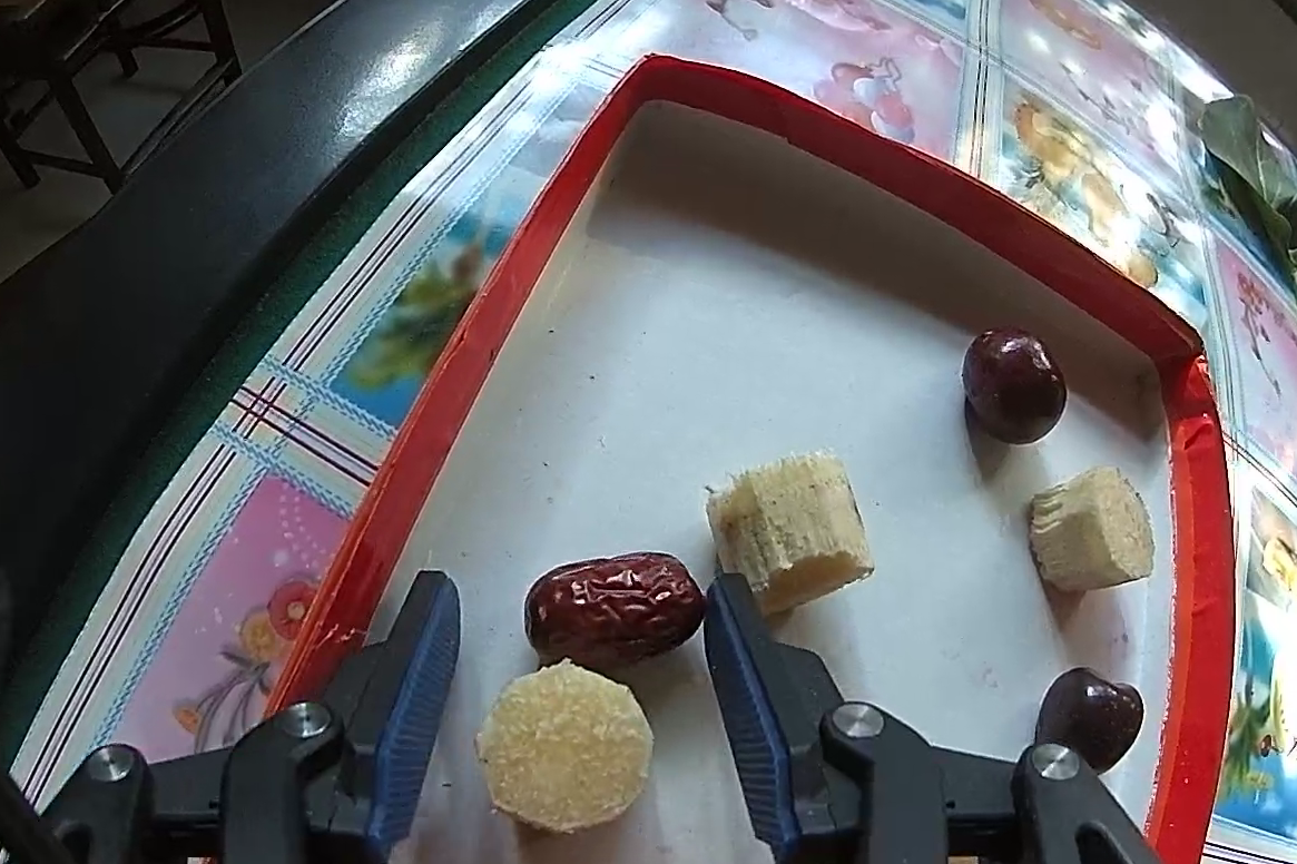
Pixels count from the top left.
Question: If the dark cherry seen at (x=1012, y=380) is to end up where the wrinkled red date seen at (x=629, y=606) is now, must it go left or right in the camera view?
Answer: left

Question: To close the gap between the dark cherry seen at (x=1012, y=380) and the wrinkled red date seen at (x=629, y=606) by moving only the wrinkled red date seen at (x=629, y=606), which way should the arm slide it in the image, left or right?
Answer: right

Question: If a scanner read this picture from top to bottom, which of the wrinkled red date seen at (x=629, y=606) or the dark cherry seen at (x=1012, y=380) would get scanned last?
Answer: the wrinkled red date

